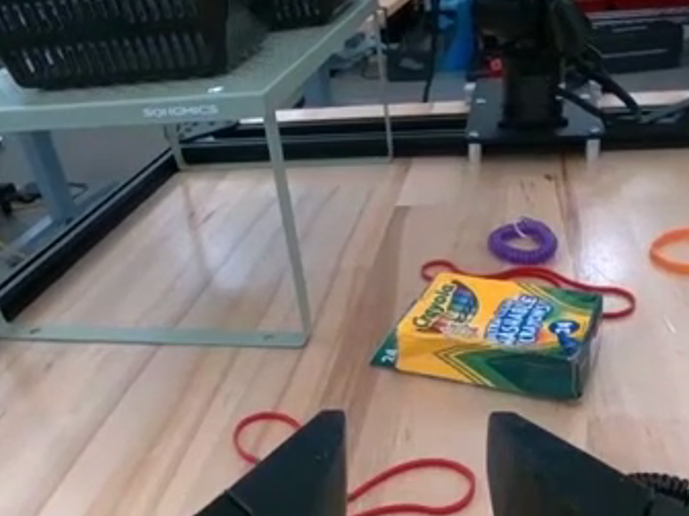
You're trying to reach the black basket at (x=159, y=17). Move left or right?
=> left
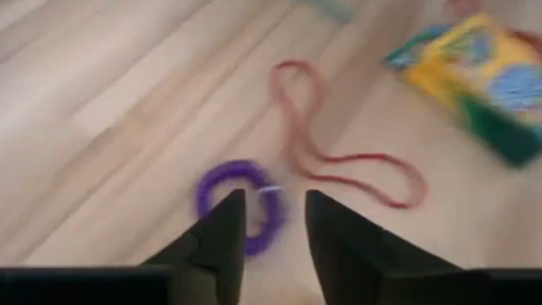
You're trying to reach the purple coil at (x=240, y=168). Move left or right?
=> left
